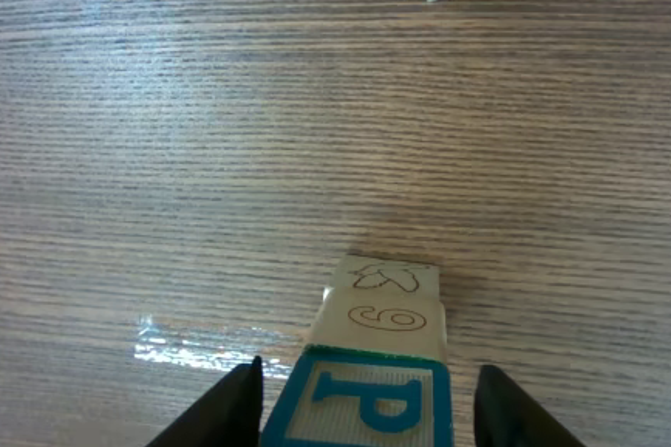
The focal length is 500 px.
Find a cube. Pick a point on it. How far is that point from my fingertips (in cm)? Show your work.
Where the fingertips would meet: at (366, 388), depth ≈ 9.5 cm
Cube: at (357, 430), depth ≈ 8.0 cm
Forward = object depth − fingertip depth = 8.0 − 9.5 = -1.5 cm
Right of the fingertips ≈ -0.1 cm
Down from the fingertips ≈ 0.1 cm
Distance = √(forward² + right² + down²) = √((-1.5)² + (-0.1)² + 0.1²) = 1.5 cm
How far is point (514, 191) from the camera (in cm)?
14.9
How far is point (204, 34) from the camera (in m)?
0.15
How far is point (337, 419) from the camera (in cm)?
8.2
